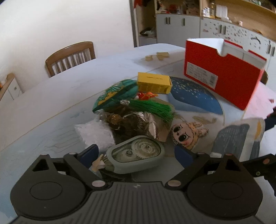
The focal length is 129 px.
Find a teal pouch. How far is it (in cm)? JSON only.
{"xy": [117, 91], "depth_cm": 18.8}
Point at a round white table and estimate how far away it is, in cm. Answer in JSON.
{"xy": [51, 96], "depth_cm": 34.6}
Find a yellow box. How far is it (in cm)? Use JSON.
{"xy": [153, 82], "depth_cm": 26.7}
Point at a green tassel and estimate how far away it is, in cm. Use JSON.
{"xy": [151, 107], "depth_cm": 19.9}
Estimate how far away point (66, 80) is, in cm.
41.8
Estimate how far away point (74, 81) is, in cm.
39.5
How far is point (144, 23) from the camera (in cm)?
263.6
